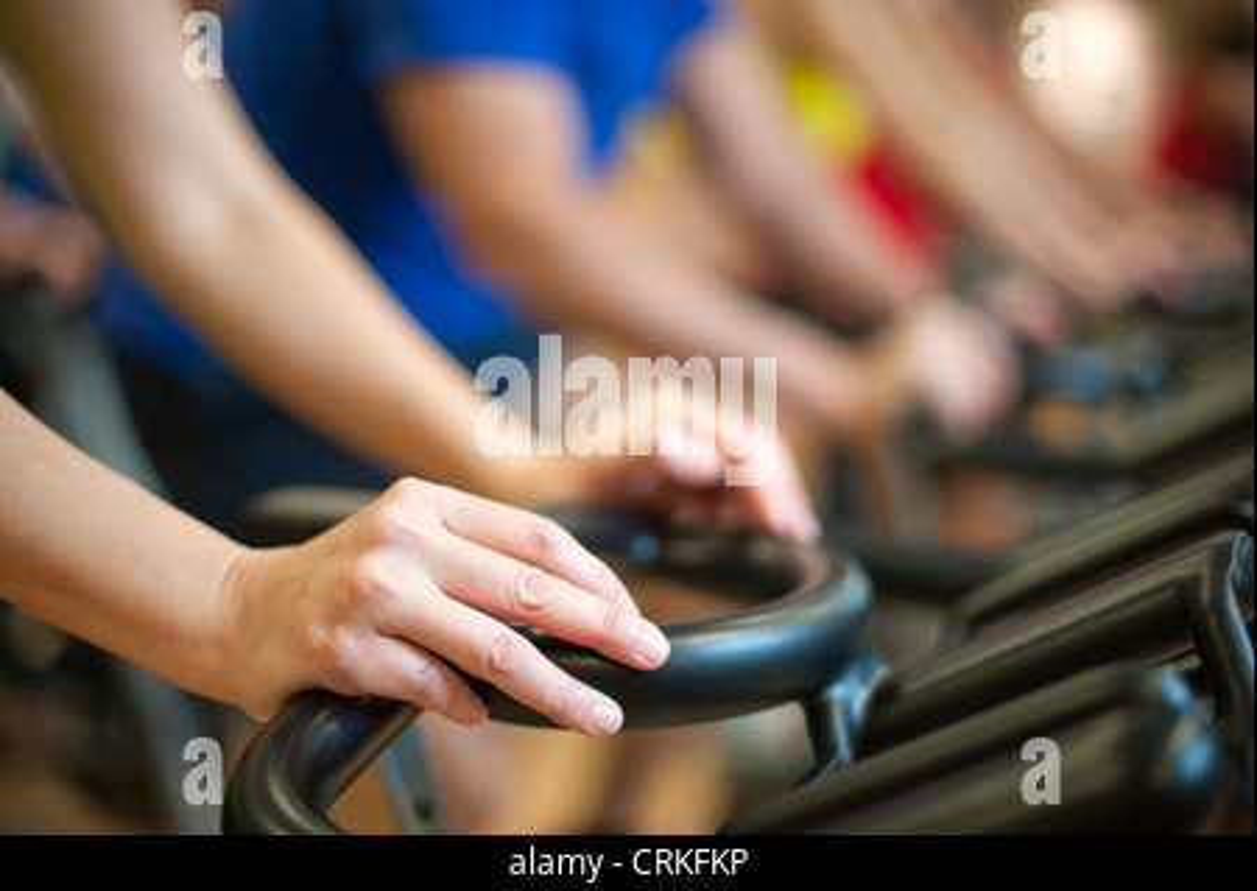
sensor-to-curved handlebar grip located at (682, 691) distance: 28.3 inches
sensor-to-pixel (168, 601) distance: 29.1 inches
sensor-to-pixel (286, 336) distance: 40.7 inches
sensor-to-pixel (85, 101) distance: 39.6 inches
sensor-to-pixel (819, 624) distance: 29.6 inches
